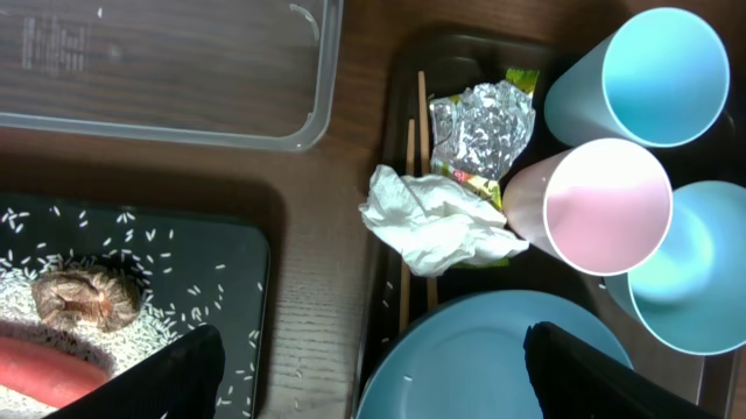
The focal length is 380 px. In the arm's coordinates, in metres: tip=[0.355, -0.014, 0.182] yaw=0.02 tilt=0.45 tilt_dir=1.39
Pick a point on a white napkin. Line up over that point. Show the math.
White napkin: pixel (438, 225)
Spot straight below the gripper: (349, 251)
Offset right in the image: about 0.058 m
Offset up in the image: about 0.022 m
Image right, in the arm's axes = (cos(yaw), sin(yaw)) = (cos(0.02), sin(0.02)) = (1.000, 0.020)
Image up, in the arm's axes = (-sin(yaw), cos(yaw)) = (-0.020, 1.000)
Move = offset right * image right + offset up * image up = 0.058 * (1.000, 0.020) + 0.022 * (-0.020, 1.000) = (0.058, 0.023) m
New position = tip + move = (0.355, -0.014) + (0.058, 0.023) = (0.413, 0.009) m
Distance to move = sqrt(0.058^2 + 0.023^2) = 0.062 m
Lined up before the move (within 0.02 m)? 0.062 >= 0.02, so no
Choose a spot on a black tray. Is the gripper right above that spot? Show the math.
Black tray: pixel (464, 57)
Spot straight below the gripper: (349, 251)
Offset right in the image: about 0.085 m
Offset up in the image: about 0.146 m
Image right, in the arm's axes = (cos(yaw), sin(yaw)) = (cos(0.02), sin(0.02)) = (1.000, 0.020)
Image up, in the arm's axes = (-sin(yaw), cos(yaw)) = (-0.020, 1.000)
Move = offset right * image right + offset up * image up = 0.085 * (1.000, 0.020) + 0.146 * (-0.020, 1.000) = (0.082, 0.148) m
New position = tip + move = (0.355, -0.014) + (0.082, 0.148) = (0.437, 0.134) m
Distance to move = sqrt(0.082^2 + 0.148^2) = 0.169 m
Lined up (within 0.02 m)? 0.169 >= 0.02, so no
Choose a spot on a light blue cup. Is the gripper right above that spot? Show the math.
Light blue cup: pixel (641, 93)
Spot straight below the gripper: (349, 251)
Offset right in the image: about 0.197 m
Offset up in the image: about 0.113 m
Image right, in the arm's axes = (cos(yaw), sin(yaw)) = (cos(0.02), sin(0.02)) = (1.000, 0.020)
Image up, in the arm's axes = (-sin(yaw), cos(yaw)) = (-0.020, 1.000)
Move = offset right * image right + offset up * image up = 0.197 * (1.000, 0.020) + 0.113 * (-0.020, 1.000) = (0.195, 0.117) m
New position = tip + move = (0.355, -0.014) + (0.195, 0.117) = (0.550, 0.103) m
Distance to move = sqrt(0.195^2 + 0.117^2) = 0.227 m
Lined up (within 0.02 m)? 0.227 >= 0.02, so no
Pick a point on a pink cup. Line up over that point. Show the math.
Pink cup: pixel (589, 199)
Spot straight below the gripper: (349, 251)
Offset right in the image: about 0.162 m
Offset up in the image: about 0.040 m
Image right, in the arm's axes = (cos(yaw), sin(yaw)) = (cos(0.02), sin(0.02)) = (1.000, 0.020)
Image up, in the arm's axes = (-sin(yaw), cos(yaw)) = (-0.020, 1.000)
Move = offset right * image right + offset up * image up = 0.162 * (1.000, 0.020) + 0.040 * (-0.020, 1.000) = (0.161, 0.043) m
New position = tip + move = (0.355, -0.014) + (0.161, 0.043) = (0.516, 0.029) m
Distance to move = sqrt(0.161^2 + 0.043^2) = 0.167 m
Lined up before the move (within 0.02 m)? 0.167 >= 0.02, so no
